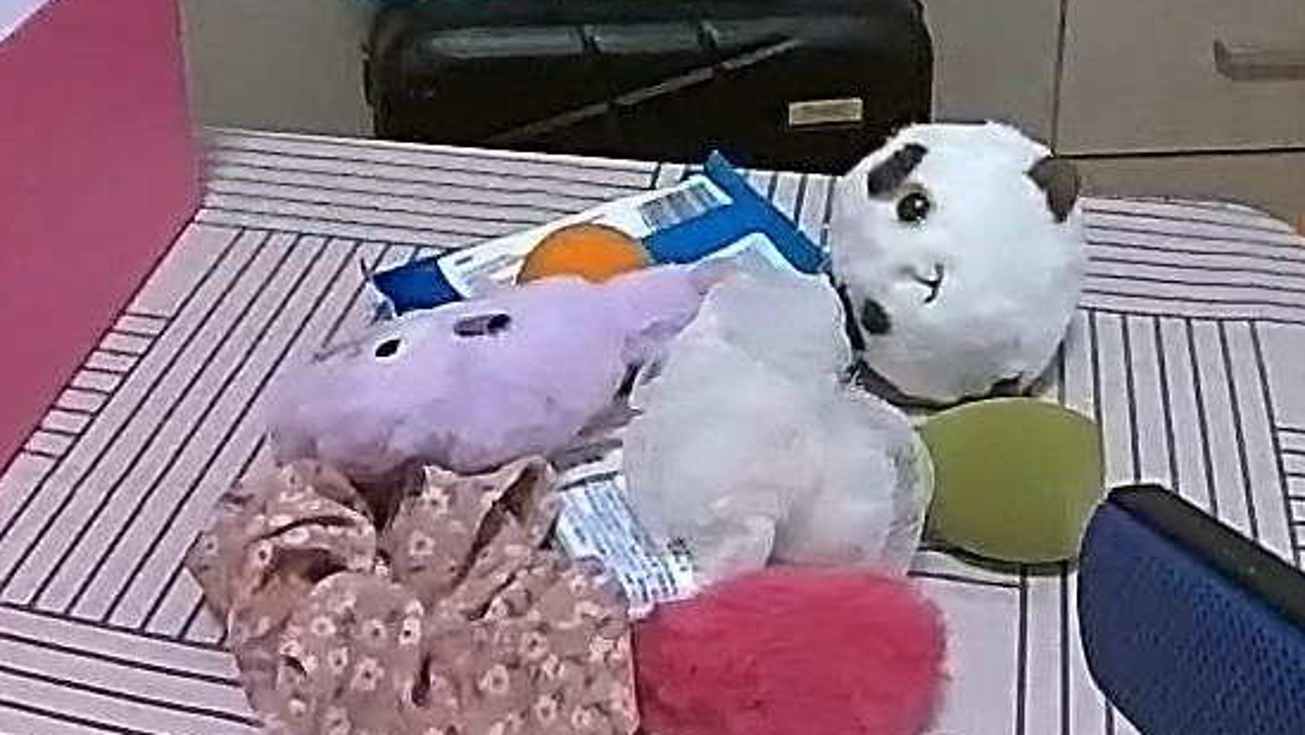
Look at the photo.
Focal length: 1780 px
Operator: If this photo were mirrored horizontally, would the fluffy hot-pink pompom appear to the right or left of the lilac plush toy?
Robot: left
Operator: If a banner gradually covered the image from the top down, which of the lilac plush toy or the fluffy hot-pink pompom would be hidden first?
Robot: the lilac plush toy
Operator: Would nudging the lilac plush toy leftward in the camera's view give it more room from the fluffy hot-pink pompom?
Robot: yes
